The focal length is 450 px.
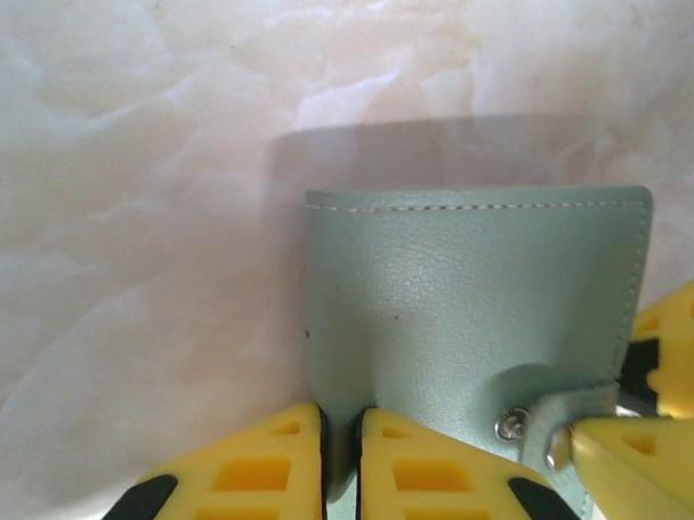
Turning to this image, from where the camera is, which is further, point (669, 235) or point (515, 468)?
point (669, 235)

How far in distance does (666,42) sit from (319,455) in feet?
0.406

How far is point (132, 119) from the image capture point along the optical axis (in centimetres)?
7.2

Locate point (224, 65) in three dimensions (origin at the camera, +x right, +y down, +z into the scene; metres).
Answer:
(-0.021, -0.033, 0.076)

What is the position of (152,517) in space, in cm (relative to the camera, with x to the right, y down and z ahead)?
(-2.4, 3.1, 5.4)

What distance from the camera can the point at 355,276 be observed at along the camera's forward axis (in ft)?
0.263

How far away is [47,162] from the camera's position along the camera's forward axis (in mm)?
70

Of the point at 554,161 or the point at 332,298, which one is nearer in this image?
the point at 332,298

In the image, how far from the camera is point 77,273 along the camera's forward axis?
7.5cm

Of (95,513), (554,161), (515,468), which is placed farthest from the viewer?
(554,161)

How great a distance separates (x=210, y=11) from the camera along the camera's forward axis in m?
0.073

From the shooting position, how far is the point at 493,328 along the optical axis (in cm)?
9.0

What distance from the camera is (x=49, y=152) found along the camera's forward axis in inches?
2.73

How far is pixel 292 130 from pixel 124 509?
0.064 m

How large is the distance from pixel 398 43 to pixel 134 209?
0.188ft

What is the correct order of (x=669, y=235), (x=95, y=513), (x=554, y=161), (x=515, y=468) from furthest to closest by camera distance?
(x=669, y=235), (x=554, y=161), (x=95, y=513), (x=515, y=468)

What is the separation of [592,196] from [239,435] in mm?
80

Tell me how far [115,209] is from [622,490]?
0.101m

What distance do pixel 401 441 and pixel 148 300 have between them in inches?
1.99

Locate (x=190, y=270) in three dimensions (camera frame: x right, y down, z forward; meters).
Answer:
(-0.029, 0.002, 0.082)

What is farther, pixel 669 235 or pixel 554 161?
pixel 669 235

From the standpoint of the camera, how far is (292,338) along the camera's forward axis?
0.304ft

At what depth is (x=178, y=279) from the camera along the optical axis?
8.1 cm
